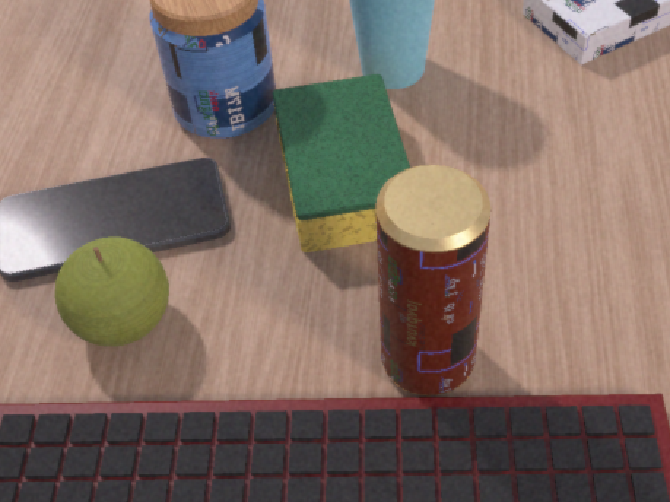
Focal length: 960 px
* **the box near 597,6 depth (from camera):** 69.0 cm.
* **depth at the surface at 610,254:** 58.0 cm.
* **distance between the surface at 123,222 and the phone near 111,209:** 1.4 cm.
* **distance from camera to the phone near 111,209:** 61.5 cm.
